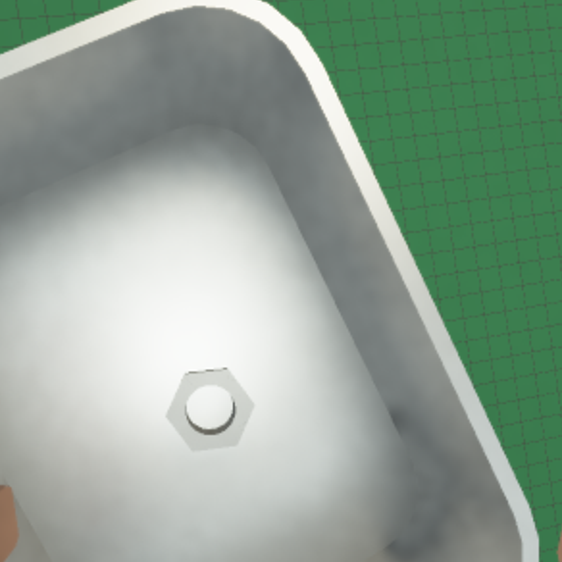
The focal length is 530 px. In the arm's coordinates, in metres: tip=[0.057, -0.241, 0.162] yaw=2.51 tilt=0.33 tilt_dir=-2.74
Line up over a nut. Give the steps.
Nut: at (210, 437)
Spot straight below the gripper: (238, 428)
Error right in the picture ≈ -0.011 m
Error up in the picture ≈ -0.003 m
Picture right, in the arm's axes = (cos(yaw), sin(yaw)) = (cos(2.51), sin(2.51)) = (-0.807, 0.590)
Picture up, in the arm's axes = (-sin(yaw), cos(yaw)) = (-0.590, -0.807)
Move = error right · picture right + error up · picture up = -0.011 · (-0.807, 0.590) + (-0.003) · (-0.590, -0.807) = (0.011, -0.004) m
Goal = tip + move = (0.057, -0.241) + (0.011, -0.004) = (0.068, -0.245) m
Length of the move = √(0.011² + (-0.004)²) = 0.012 m
Lined up to begin with (within 0.02 m)? 0.012 < 0.02, so yes
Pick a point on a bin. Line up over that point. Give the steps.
Bin: at (64, 343)
Spot straight below the gripper: (238, 428)
Error right in the picture ≈ -0.073 m
Error up in the picture ≈ 0.034 m
Picture right, in the arm's axes = (cos(yaw), sin(yaw)) = (cos(2.51), sin(2.51)) = (-0.807, 0.590)
Picture up, in the arm's axes = (-sin(yaw), cos(yaw)) = (-0.590, -0.807)
Move = error right · picture right + error up · picture up = -0.073 · (-0.807, 0.590) + 0.034 · (-0.590, -0.807) = (0.039, -0.071) m
Goal = tip + move = (0.057, -0.241) + (0.039, -0.071) = (0.096, -0.312) m
Length of the move = √(0.039² + (-0.071)²) = 0.081 m
Lined up to begin with (within 0.02 m)? 0.081 ≥ 0.02, so no
